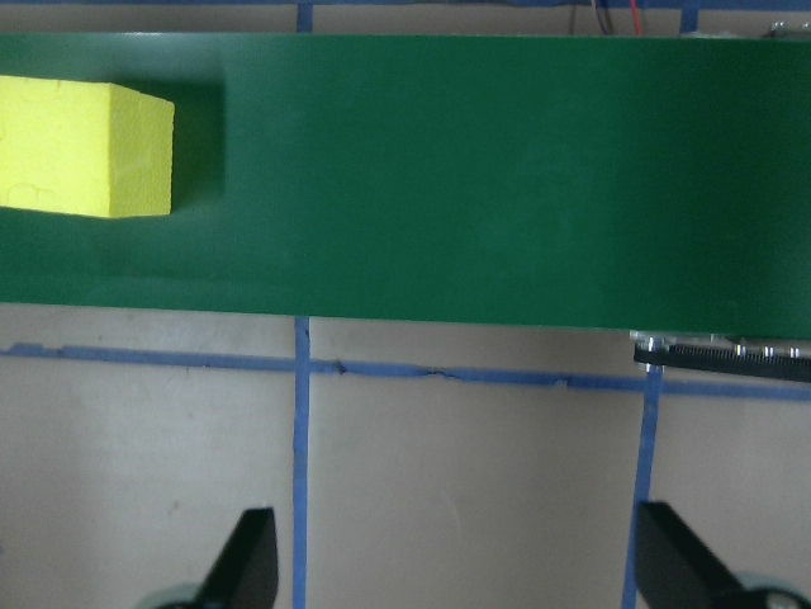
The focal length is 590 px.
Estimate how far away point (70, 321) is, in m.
0.417
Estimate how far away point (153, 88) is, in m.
0.318
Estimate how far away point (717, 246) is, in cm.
31.1
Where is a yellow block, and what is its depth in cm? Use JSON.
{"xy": [81, 146], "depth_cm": 27.3}
